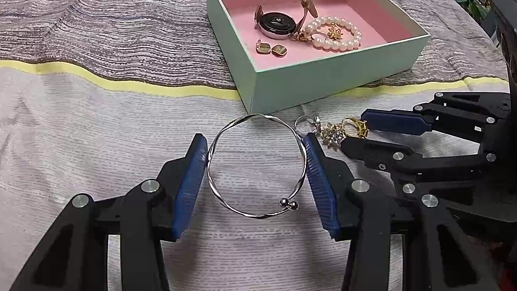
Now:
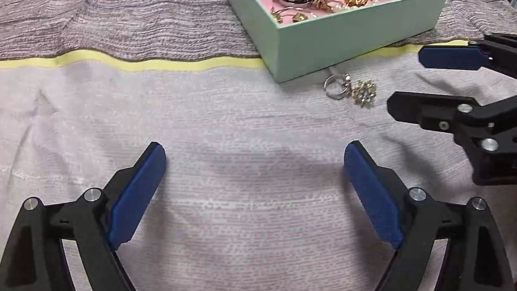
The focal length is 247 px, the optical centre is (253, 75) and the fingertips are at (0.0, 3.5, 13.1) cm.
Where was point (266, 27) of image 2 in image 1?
[243, 63]
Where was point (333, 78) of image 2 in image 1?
[304, 118]
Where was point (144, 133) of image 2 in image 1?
[121, 158]
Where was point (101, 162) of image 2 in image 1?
[80, 182]
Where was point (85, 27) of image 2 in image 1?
[67, 36]
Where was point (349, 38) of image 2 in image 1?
[324, 80]
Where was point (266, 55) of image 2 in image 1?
[241, 88]
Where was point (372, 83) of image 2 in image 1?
[341, 125]
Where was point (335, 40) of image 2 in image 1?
[310, 82]
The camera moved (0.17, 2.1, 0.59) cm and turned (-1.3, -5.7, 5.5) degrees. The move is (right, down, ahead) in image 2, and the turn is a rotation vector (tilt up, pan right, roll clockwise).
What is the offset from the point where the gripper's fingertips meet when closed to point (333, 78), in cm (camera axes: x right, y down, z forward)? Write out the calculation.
Match in image 1: (304, 118)
Lens distortion: small
Without the rotation = (304, 118) rotated by (1.3, 5.7, -5.5) degrees = (334, 107)
Disparity in y = 107 - 78 = 29 px
Pixels from centre = 107 - 75 = 32 px
Depth = (focal length * move down - pixels from centre * move ahead) / disparity = (247 * 2.1 - 32 * 0.59) / 29 = (518.7 - 18.88) / 29 = 499.82 / 29 = 17.2 cm
Right of the camera ~ 5.8 cm
Down from the camera ~ 0.3 cm
Offset = (right, down, depth) - fingertips = (5.8, 0.3, 17.2) - (0.0, 3.5, 13.1) = (5.8, -3.2, 4.1) cm
Is that point where the fingertips would close? no
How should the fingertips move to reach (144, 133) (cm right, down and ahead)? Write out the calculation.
Match in image 1: (121, 158)
Lens distortion: too large to triangulate
Depth ~ 13.6 cm
Right of the camera ~ -6.6 cm
Down from the camera ~ 3.5 cm
Offset = (right, down, depth) - fingertips = (-6.6, 3.5, 13.6) - (0.0, 3.5, 13.1) = (-6.6, 0.0, 0.5) cm
Is that point where the fingertips would close? no
